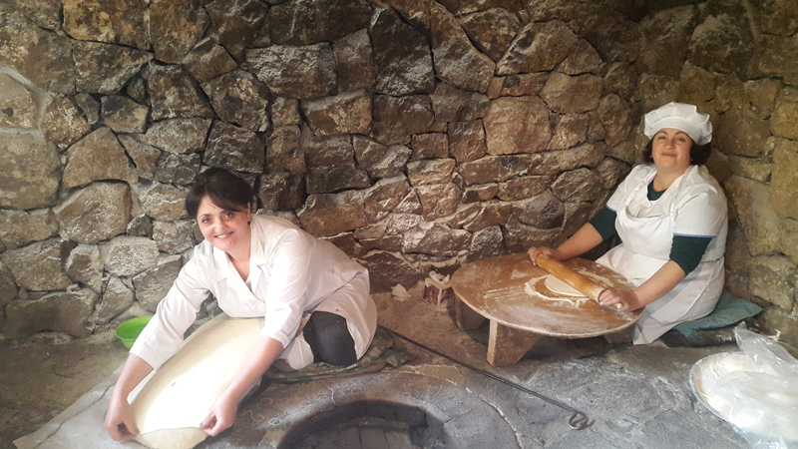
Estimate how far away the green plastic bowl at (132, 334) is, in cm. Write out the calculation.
Edges: (149, 316), (127, 348)
True size ≈ 21.3 cm
Size in pixels = sqrt((149 - 127)^2 + (348 - 316)^2) = 39 px
Focal length ≈ 490 px
Depth = focal length * true size / size in pixels = 490 * 21.3 / 39 = 267.6 cm
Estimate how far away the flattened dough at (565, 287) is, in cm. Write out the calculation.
Edges: (547, 276), (585, 297)
True size ≈ 21.9 cm
Size in pixels = sqrt((585 - 547)^2 + (297 - 276)^2) = 43 px
Depth = focal length * true size / size in pixels = 490 * 21.9 / 43 = 249.6 cm
